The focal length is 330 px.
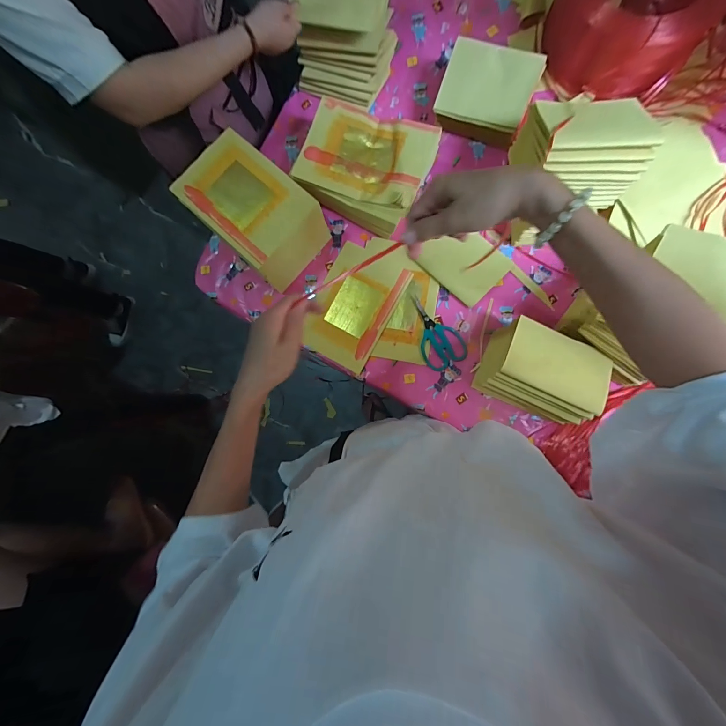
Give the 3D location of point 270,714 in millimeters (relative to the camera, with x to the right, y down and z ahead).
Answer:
(-44, 166, 159)

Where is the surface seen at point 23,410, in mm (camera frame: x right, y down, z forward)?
(-765, 107, 753)

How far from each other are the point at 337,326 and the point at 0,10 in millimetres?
601

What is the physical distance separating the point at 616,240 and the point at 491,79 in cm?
53.3

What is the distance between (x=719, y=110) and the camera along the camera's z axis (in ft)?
2.049

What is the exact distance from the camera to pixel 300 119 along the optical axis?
2.394 ft

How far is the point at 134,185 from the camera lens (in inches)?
59.14

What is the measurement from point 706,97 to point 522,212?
70.4 cm

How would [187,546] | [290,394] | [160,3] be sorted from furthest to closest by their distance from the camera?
[290,394], [160,3], [187,546]

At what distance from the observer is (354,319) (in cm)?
68.6

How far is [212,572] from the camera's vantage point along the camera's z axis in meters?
0.302

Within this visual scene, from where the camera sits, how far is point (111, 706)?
0.215 m

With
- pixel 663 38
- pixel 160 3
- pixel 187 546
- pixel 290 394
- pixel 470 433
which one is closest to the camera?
pixel 187 546

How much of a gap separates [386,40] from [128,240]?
4.808 ft

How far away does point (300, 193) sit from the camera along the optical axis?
59.2cm

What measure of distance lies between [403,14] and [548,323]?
71.0 cm

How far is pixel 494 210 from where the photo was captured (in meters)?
0.295

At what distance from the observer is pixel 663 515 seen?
24.9 centimetres

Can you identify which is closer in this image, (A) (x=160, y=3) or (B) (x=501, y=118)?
(A) (x=160, y=3)

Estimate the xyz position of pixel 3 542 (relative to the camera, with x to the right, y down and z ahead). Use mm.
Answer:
(-750, 375, 700)

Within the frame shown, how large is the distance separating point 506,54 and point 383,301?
1.559 feet

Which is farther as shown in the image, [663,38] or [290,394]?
[290,394]
